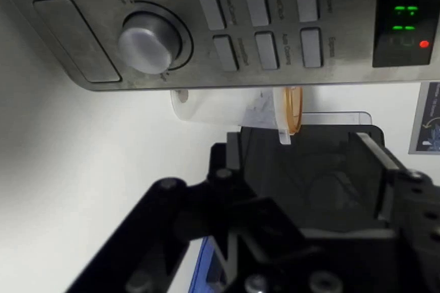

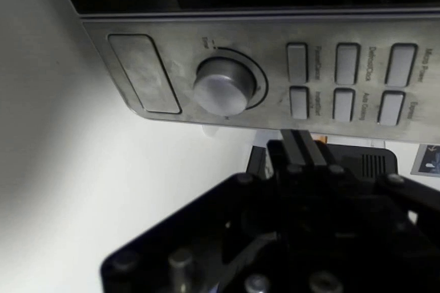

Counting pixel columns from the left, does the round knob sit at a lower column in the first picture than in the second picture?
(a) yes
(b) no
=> (a)
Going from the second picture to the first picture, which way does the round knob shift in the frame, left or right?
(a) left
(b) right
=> (a)
